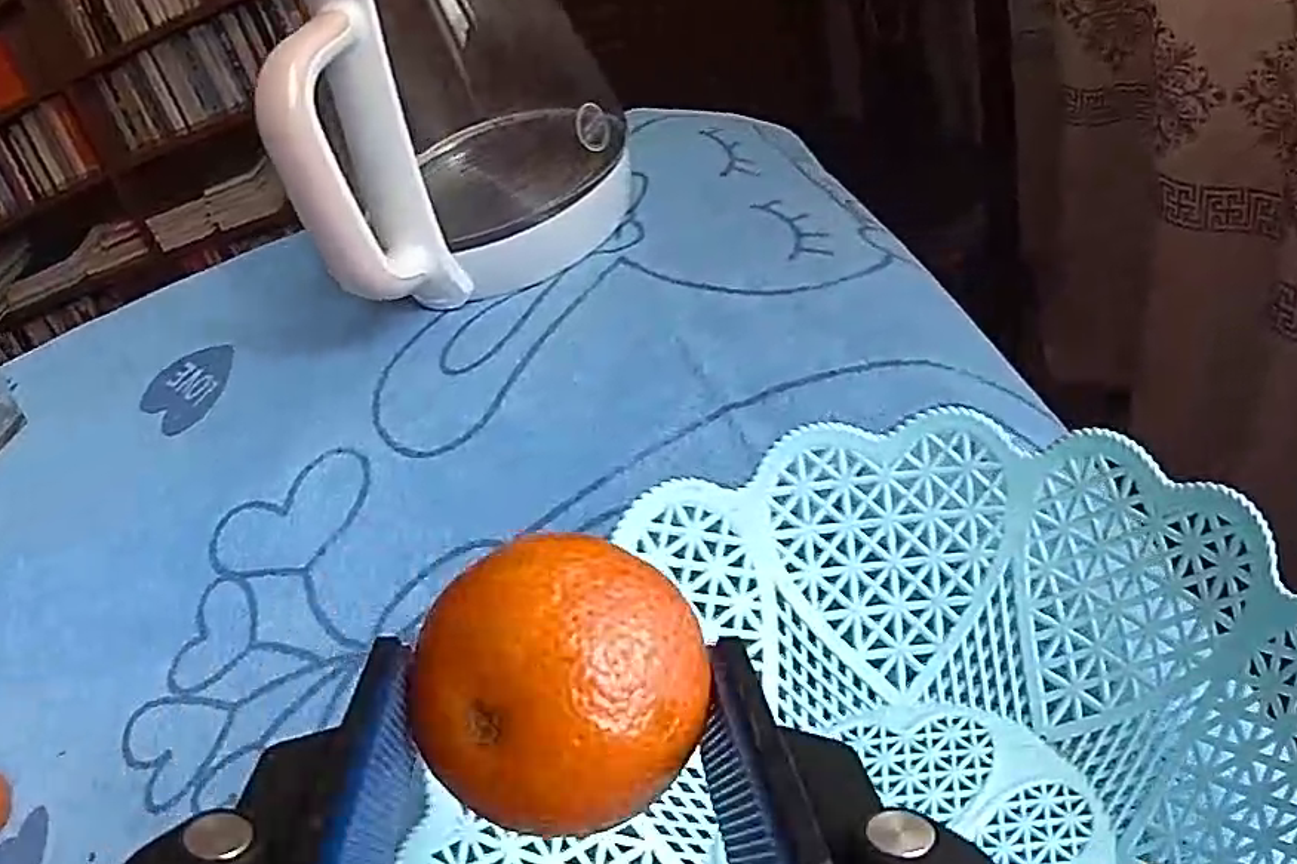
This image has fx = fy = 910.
Direction check: does moving the light blue lattice basket at pixel [1059, 652] to the orange fruit at pixel [556, 666] mean going left or right in the image? left
Which way, closer to the camera or farther from it, must the light blue lattice basket at pixel [1059, 652] be carried to arrive at the orange fruit at pixel [556, 666]? closer
Assess: is the orange fruit at pixel [556, 666] narrow enough for a finger spread of 2.7 inches? yes
